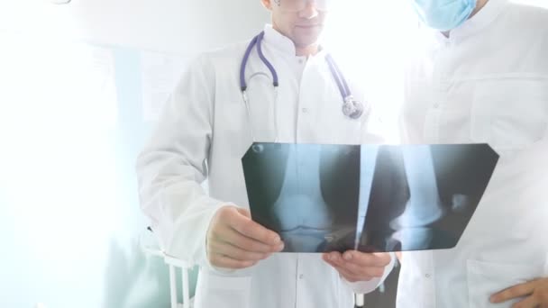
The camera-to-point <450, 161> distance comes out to 73.6 centimetres.
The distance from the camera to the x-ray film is 74.6 centimetres.
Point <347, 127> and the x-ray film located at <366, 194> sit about 30.9 centimetres from each other.
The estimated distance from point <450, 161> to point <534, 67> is 31.3 centimetres.
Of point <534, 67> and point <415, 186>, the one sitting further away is point <534, 67>.
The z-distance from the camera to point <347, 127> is 103.6 centimetres.
